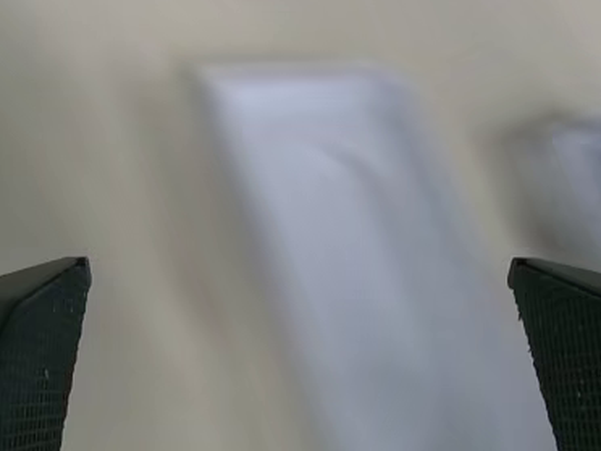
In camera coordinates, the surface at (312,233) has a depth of 217 mm.
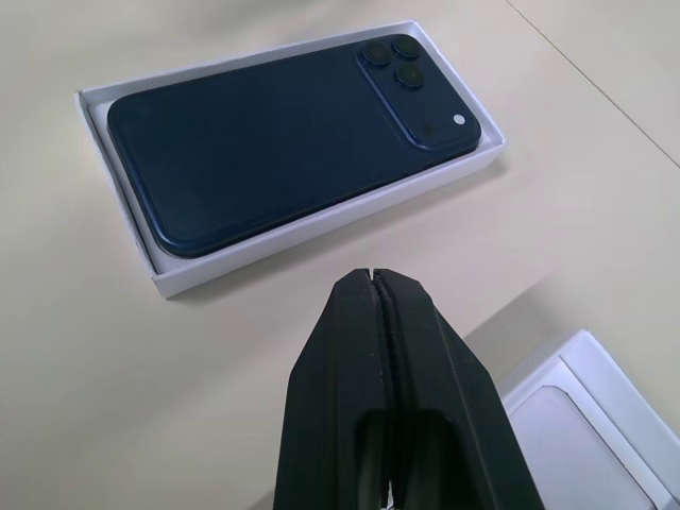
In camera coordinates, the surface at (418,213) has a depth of 187 mm.
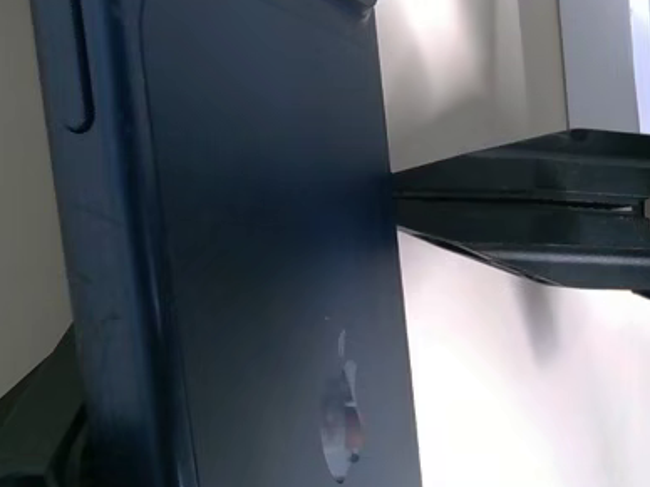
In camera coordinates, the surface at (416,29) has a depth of 137 mm.
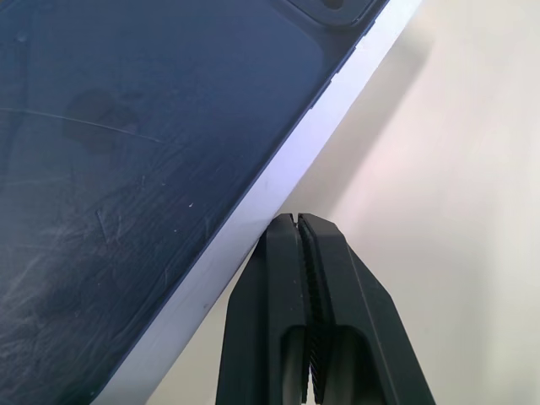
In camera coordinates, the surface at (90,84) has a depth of 95 mm.
